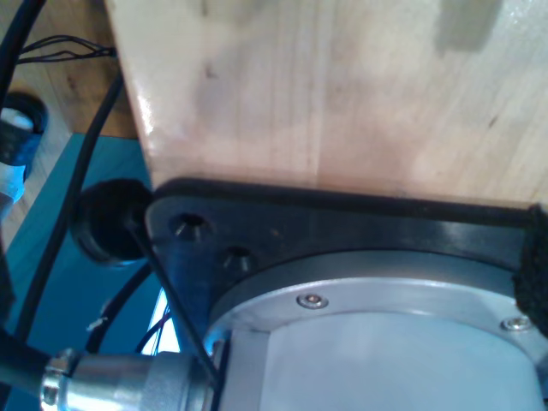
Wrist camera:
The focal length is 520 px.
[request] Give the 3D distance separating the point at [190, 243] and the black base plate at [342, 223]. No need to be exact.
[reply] 45 millimeters
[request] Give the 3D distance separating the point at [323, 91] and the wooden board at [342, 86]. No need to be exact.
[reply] 4 millimeters
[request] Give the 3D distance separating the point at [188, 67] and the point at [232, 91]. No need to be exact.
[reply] 10 millimeters
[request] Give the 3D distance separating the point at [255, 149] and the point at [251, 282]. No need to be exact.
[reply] 38 millimeters
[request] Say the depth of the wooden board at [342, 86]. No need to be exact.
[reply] 109 millimeters
